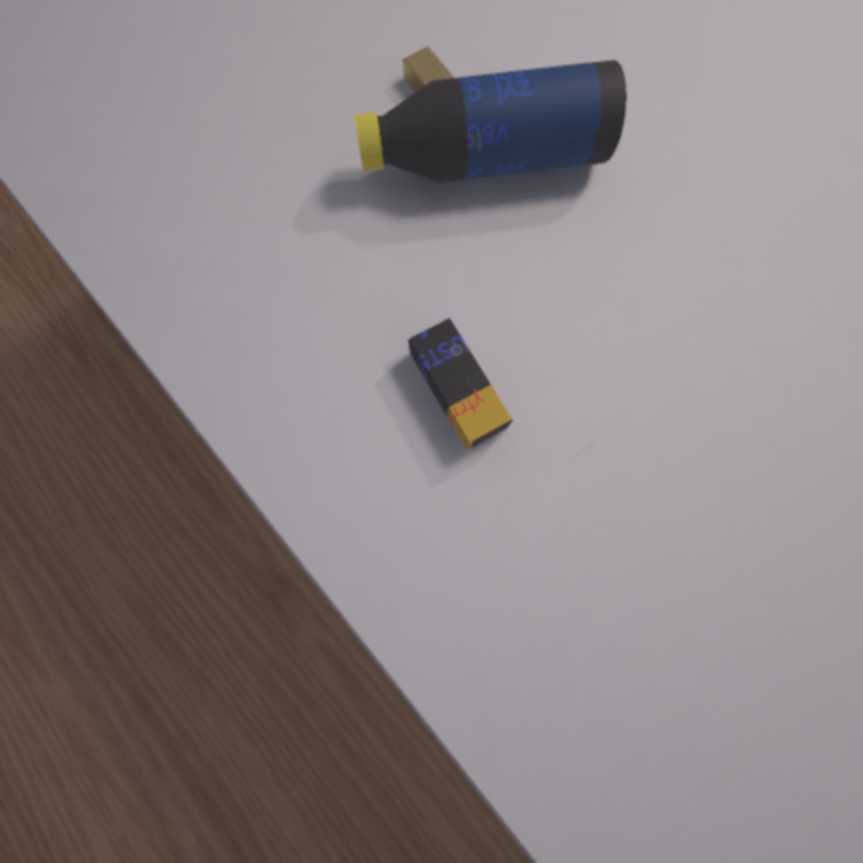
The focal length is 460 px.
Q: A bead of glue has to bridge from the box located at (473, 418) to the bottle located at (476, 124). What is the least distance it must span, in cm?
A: 9.4
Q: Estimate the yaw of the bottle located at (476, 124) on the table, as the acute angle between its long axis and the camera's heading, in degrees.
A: 83
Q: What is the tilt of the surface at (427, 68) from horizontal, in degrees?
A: 0
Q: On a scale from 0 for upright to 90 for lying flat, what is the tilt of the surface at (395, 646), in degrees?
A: 90
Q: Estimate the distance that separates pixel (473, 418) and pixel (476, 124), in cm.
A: 16.9
